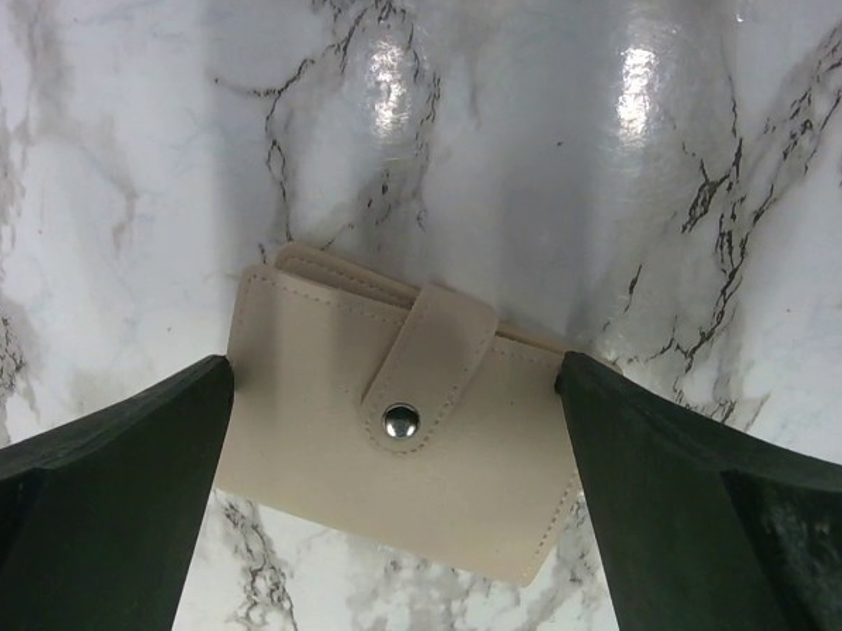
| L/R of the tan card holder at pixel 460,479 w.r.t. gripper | right |
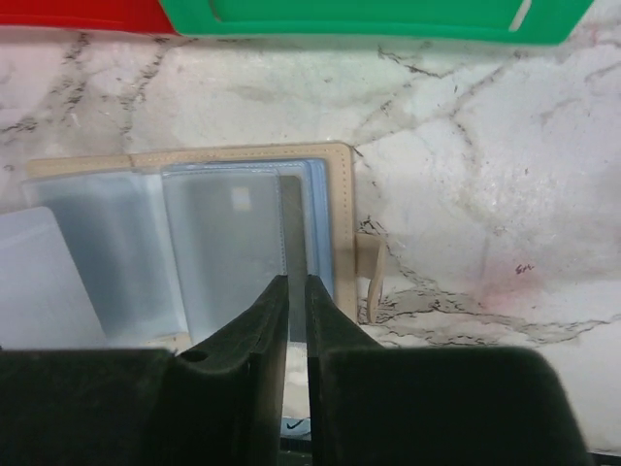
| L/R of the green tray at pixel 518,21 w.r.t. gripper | right |
